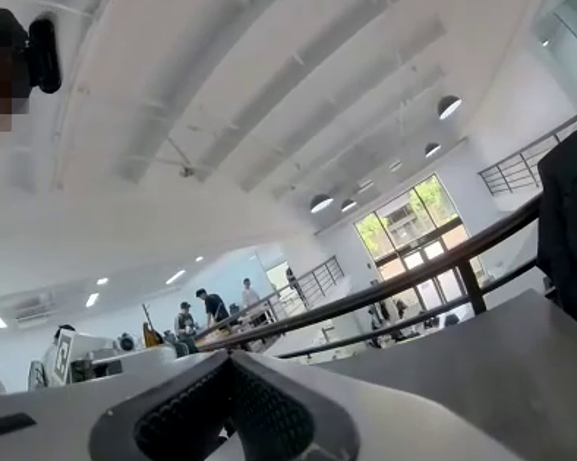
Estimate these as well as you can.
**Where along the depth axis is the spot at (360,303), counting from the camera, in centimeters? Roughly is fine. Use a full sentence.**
Measured from the camera, the spot at (360,303) is 106cm away.

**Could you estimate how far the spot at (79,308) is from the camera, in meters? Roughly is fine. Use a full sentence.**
The camera sees the spot at (79,308) at a depth of 3.69m.

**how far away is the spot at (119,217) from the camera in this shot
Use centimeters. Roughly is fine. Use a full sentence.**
From the viewpoint of this photo, the spot at (119,217) is 241cm away.

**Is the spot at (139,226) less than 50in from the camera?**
No

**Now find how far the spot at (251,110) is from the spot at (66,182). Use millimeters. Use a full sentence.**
A string stretched from the spot at (66,182) to the spot at (251,110) would measure 2823mm.

